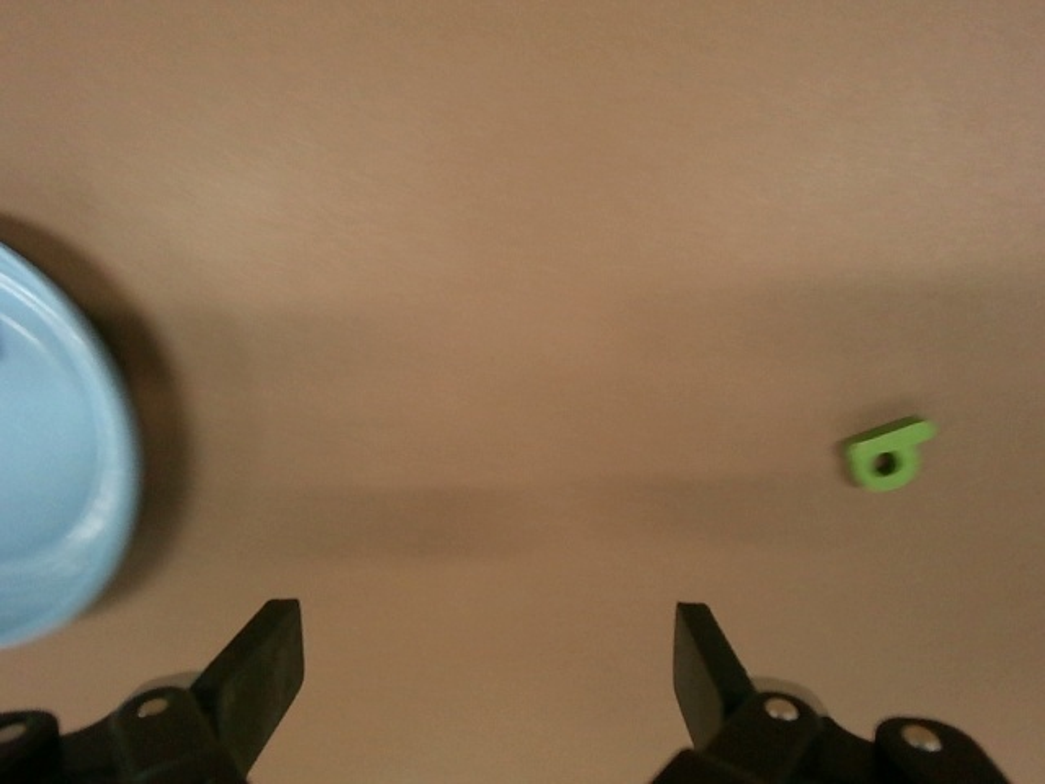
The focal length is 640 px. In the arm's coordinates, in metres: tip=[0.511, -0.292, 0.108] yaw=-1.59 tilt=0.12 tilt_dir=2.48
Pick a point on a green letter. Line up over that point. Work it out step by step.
Green letter: pixel (889, 454)
Going straight down, the gripper lands at: (523, 492)
Offset right in the image ≈ 0.152 m
Offset up in the image ≈ 0.019 m
Image right, in the arm's axes = (cos(yaw), sin(yaw)) = (cos(-1.59), sin(-1.59)) = (-0.019, -1.000)
Image up, in the arm's axes = (-sin(yaw), cos(yaw)) = (1.000, -0.019)
Move = offset right × image right + offset up × image up = 0.152 × (-0.019, -1.000) + 0.019 × (1.000, -0.019) = (0.016, -0.152) m
New position = tip + move = (0.511, -0.292) + (0.016, -0.152) = (0.527, -0.444) m
Length of the move = √(0.016² + (-0.152)²) = 0.153 m
Lined up before moving (within 0.02 m)? 0.153 ≥ 0.02, so no
